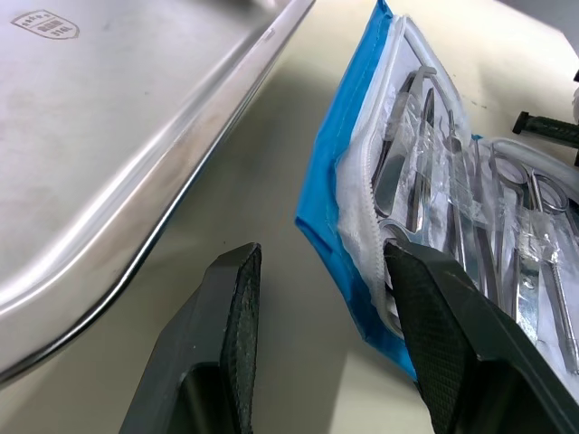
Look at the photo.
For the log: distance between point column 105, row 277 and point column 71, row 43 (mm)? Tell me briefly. Taking depth into account, point column 105, row 277 and point column 71, row 43 are 120 millimetres apart.
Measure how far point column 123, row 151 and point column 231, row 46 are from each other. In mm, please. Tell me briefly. Measured point to point, point column 123, row 151 and point column 231, row 46 are 98 millimetres apart.
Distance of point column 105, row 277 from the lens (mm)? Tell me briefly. Point column 105, row 277 appears at a camera distance of 69 millimetres.
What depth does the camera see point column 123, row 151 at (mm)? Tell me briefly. Looking through the camera, point column 123, row 151 is about 116 millimetres away.
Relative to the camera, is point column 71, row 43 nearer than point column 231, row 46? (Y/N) Y
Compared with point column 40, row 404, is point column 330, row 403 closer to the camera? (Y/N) N
